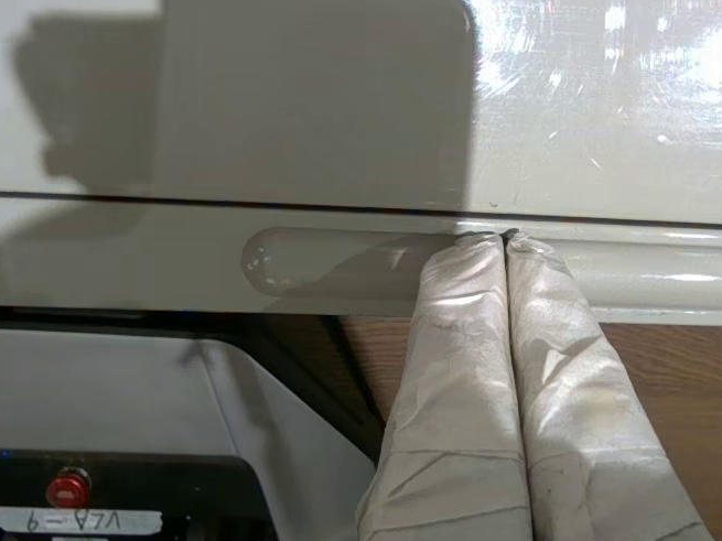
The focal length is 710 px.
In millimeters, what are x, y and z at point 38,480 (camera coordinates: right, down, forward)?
(-223, 147, 514)

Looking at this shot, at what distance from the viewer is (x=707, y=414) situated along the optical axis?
764 mm

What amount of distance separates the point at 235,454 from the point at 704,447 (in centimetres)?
55.9

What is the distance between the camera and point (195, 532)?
0.59m

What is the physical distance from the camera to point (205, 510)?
52.3 cm

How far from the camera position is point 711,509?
791mm

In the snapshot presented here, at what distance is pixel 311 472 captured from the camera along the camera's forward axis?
1.660 feet

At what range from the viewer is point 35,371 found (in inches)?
19.19

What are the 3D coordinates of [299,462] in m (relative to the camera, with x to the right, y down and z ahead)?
(-0.042, 0.136, 0.503)

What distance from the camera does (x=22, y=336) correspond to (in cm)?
48.2

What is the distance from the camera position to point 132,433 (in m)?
0.50

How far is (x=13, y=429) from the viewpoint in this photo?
500mm

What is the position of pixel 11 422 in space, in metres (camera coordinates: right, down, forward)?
(-0.232, 0.103, 0.499)
